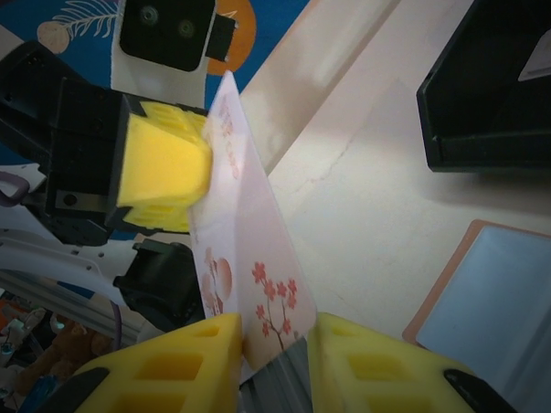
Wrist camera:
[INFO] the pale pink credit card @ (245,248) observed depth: 4 inches
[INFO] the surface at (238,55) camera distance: 27 inches
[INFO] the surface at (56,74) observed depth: 9 inches
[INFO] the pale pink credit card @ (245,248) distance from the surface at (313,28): 29 inches
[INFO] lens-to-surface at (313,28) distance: 28 inches
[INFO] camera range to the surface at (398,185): 15 inches
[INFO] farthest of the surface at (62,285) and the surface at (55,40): the surface at (62,285)
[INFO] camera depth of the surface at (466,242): 10 inches
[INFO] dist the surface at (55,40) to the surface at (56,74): 19 inches
